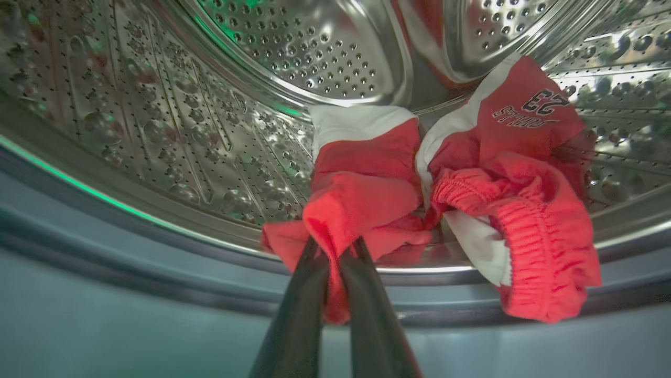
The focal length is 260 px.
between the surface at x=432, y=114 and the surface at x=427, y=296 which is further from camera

The surface at x=432, y=114.

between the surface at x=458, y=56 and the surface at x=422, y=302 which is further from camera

The surface at x=458, y=56.

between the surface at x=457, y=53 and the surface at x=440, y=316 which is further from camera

The surface at x=457, y=53.

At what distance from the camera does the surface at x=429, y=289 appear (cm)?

13.5 centimeters.

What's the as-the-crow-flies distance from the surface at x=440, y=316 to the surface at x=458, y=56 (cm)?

30.6 centimeters.

